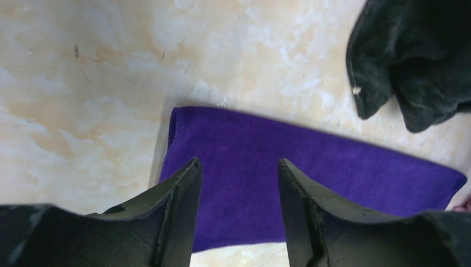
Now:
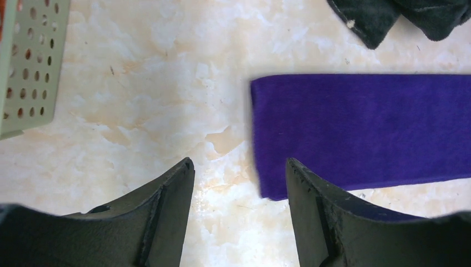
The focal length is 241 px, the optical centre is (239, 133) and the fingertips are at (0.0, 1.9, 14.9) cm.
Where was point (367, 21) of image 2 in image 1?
[370, 93]
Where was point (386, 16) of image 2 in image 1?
[385, 94]
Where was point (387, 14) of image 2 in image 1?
[386, 93]
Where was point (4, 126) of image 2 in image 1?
out of view
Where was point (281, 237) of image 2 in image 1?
out of view
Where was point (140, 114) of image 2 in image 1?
[101, 122]
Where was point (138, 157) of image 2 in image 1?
[81, 176]
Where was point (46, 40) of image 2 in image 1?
out of view
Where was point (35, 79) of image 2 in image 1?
out of view
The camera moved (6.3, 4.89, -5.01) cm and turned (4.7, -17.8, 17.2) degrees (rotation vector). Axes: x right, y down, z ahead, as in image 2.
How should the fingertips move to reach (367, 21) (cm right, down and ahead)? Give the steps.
Same point in image 1: (370, 93)
Lens distortion: small
Without the rotation = (370, 93) rotated by (-4.7, 17.8, -17.2) degrees = (464, 47)
Parallax in x = 464 − 367 = 97 px
Pixels from centre = 464 − 239 = 225 px
Depth = (focal length × move right − pixels from centre × move ahead) / parallax = (241 × 6.3 − 225 × (-5.01)) / 97 = (1518.3 − (-1127.25)) / 97 = 2645.55 / 97 = 27.3 cm
Right of the camera ≈ 14.8 cm
Down from the camera ≈ -12.9 cm
From the fingertips = (right, down, depth) − fingertips = (14.8, -12.9, 27.3) − (0.0, 1.9, 14.9) = (14.8, -14.8, 12.4) cm
Between the fingers? no
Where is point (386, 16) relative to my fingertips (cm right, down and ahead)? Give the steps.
Same point in image 1: (385, 94)
Lens distortion: small
Without the rotation = (385, 94) rotated by (-4.7, 17.8, -17.2) degrees = (487, 41)
Parallax in x = 487 − 386 = 101 px
Pixels from centre = 487 − 239 = 248 px
Depth = (focal length × move right − pixels from centre × move ahead) / parallax = (241 × 6.3 − 248 × (-5.01)) / 101 = (1518.3 − (-1242.48)) / 101 = 2760.78 / 101 = 27.3 cm
Right of the camera ≈ 17.0 cm
Down from the camera ≈ -13.5 cm
From the fingertips = (right, down, depth) − fingertips = (17.0, -13.5, 27.3) − (0.0, 1.9, 14.9) = (17.0, -15.4, 12.4) cm
Between the fingers? no
